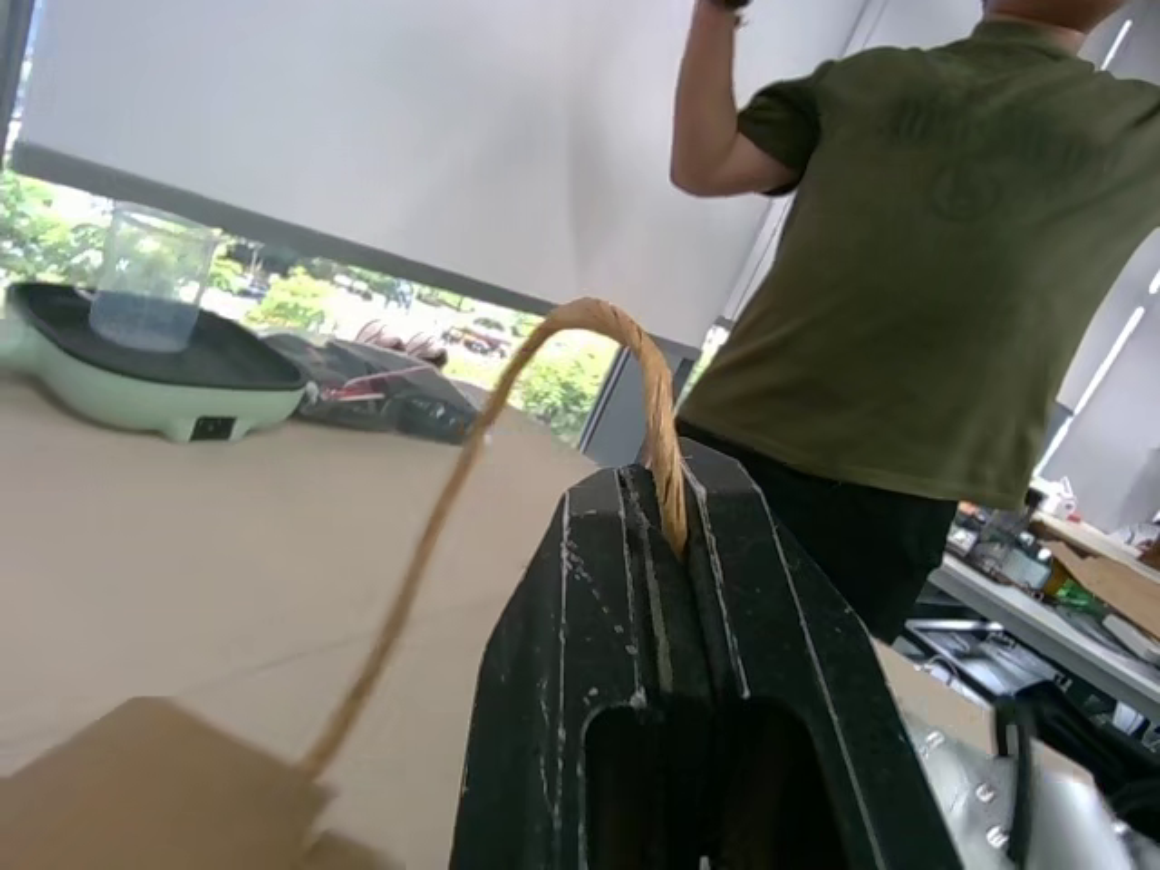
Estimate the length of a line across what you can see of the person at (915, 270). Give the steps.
True span ≈ 70.9 cm
Edge pixels: (915, 48), (915, 600)
Span in the image = 600 − 48 = 552 px
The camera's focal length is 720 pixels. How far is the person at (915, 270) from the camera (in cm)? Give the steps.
Distance from the camera = focal length × true span ÷ span in the image = 720 × 70.9 ÷ 552 = 92.5 cm
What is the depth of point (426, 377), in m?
0.695
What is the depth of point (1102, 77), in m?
0.848
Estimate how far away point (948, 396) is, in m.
0.887
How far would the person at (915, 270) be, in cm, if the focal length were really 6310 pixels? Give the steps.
Distance from the camera = focal length × true span ÷ span in the image = 6310 × 70.9 ÷ 552 = 810.5 cm
